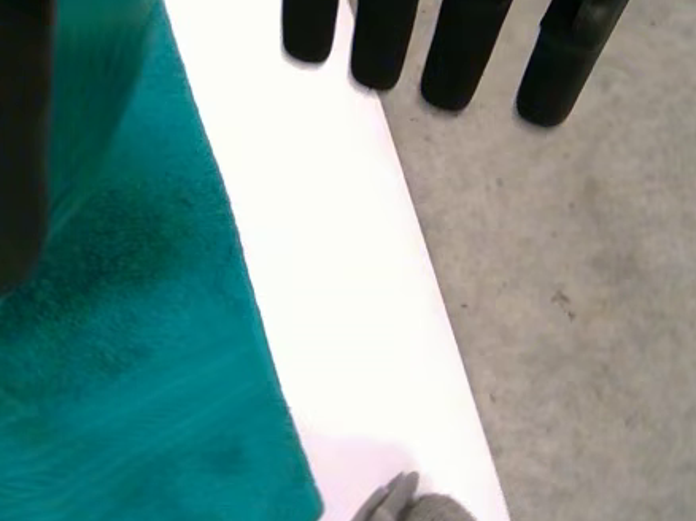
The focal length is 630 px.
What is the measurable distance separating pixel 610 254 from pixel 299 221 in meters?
0.318

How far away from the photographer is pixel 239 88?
36.7 centimetres

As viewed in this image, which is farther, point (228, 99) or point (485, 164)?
point (485, 164)

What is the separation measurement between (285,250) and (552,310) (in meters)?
0.327

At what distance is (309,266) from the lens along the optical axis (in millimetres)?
386

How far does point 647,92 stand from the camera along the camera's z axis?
21.36 inches

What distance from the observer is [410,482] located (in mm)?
414

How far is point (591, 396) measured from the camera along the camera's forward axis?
59.6 centimetres

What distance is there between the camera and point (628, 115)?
55.1 cm

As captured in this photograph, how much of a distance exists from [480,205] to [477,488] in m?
0.257

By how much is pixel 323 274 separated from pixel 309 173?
0.233 feet

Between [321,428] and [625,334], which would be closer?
[321,428]

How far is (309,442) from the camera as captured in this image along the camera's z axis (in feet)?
1.088

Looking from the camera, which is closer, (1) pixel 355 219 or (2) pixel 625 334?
(1) pixel 355 219

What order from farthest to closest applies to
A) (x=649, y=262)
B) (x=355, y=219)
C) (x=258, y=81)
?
(x=649, y=262) → (x=355, y=219) → (x=258, y=81)

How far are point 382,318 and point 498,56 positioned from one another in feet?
0.910

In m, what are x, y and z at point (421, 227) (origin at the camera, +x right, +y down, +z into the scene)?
(0.072, -0.033, 0.633)

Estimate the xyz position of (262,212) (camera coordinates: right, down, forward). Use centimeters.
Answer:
(-4.9, -2.8, 35.4)

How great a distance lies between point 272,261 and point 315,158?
0.119m

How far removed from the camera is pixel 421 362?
1.717 feet

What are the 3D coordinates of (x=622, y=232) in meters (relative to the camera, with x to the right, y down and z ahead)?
(0.236, -0.024, 0.566)

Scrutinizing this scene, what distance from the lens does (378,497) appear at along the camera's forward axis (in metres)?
0.380

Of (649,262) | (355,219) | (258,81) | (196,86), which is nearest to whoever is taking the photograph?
(196,86)
